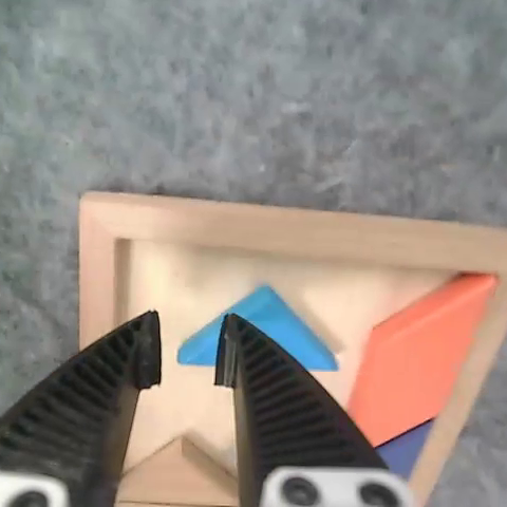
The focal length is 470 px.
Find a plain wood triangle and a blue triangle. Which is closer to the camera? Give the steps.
Plain wood triangle: pixel (179, 474), depth: about 16.5 cm
Blue triangle: pixel (263, 306), depth: about 13.3 cm
Compare the depths: 13.3 < 16.5
Closer to the camera: blue triangle
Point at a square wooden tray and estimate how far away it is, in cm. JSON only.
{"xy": [183, 258], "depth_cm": 13.4}
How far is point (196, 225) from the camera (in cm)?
12.5
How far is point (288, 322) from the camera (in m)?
0.136
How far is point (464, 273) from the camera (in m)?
0.135
